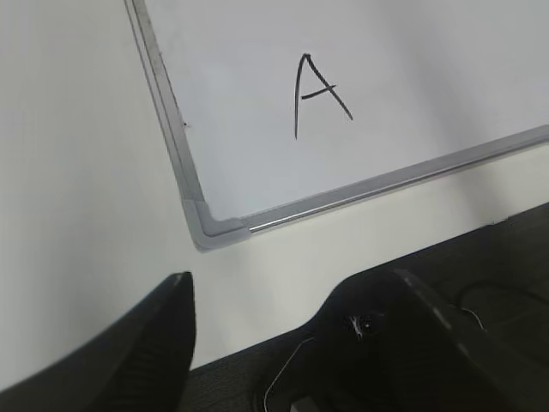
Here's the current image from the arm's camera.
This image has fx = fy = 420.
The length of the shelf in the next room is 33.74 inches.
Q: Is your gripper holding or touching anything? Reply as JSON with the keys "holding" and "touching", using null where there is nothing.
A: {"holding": null, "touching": null}
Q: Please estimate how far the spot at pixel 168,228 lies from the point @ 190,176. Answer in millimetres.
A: 47
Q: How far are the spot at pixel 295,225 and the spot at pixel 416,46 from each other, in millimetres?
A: 216
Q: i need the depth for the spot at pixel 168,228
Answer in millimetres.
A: 346
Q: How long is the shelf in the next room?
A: The shelf in the next room is 33.74 inches long.
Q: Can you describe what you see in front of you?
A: A whiteboard with a grey frame lies on a white surface, with a capital letter A drawn on it in dark marker. Dark, blurry gripper parts show at the bottom of the view. Beyond the edge of the white surface there is a dark area with some thin cables.
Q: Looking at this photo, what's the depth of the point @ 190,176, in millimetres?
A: 355
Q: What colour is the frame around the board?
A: The frame is grey.
